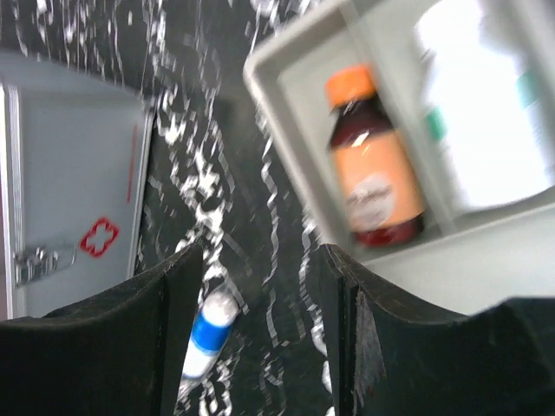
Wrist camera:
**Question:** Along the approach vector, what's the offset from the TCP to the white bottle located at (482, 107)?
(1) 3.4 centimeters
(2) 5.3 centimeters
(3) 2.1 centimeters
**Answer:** (2) 5.3 centimeters

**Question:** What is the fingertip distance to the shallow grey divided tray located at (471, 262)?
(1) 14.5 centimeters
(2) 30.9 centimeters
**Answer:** (1) 14.5 centimeters

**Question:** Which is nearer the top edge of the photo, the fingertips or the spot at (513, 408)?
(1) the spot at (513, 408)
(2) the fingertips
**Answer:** (2) the fingertips

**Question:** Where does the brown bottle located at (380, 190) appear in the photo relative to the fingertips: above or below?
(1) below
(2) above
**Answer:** (2) above

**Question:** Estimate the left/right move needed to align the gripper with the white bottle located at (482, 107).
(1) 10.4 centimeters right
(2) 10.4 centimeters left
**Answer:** (1) 10.4 centimeters right

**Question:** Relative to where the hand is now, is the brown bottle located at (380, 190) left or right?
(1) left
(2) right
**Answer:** (2) right

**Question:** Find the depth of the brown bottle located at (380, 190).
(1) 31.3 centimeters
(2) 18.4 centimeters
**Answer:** (2) 18.4 centimeters

